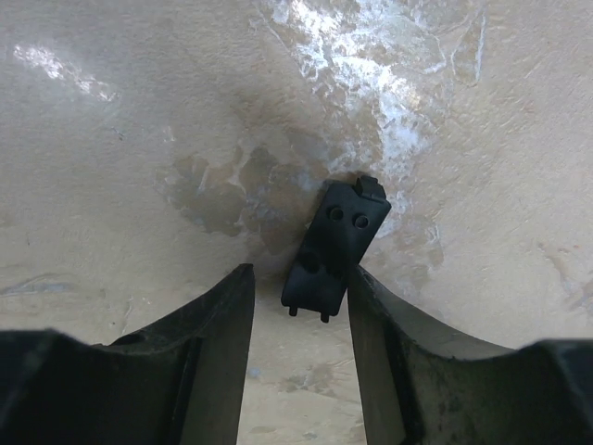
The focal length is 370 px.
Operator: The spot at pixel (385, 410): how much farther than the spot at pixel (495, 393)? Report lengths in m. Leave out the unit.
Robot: 0.038
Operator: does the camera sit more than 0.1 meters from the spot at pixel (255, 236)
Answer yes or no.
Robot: Yes
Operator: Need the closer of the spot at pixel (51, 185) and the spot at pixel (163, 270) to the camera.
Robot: spot at pixel (51, 185)
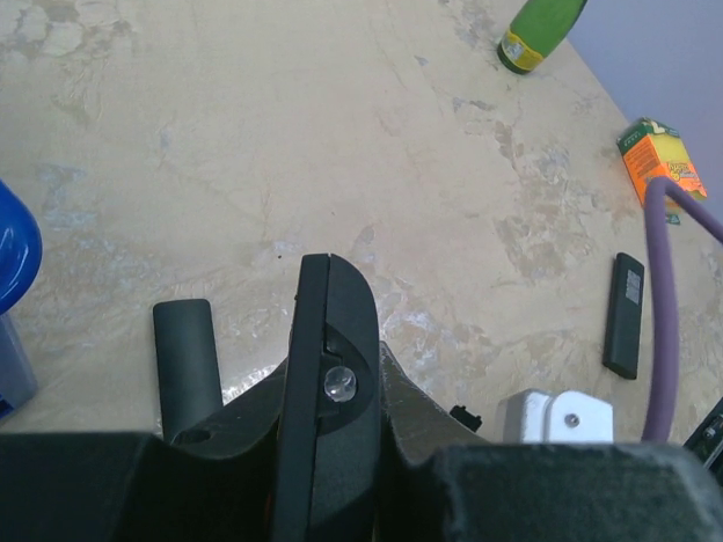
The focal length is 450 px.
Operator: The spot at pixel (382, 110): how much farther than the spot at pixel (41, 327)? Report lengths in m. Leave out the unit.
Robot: 0.202
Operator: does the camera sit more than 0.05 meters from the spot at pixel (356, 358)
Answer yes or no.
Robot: Yes
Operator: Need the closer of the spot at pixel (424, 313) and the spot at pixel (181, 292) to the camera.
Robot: spot at pixel (181, 292)
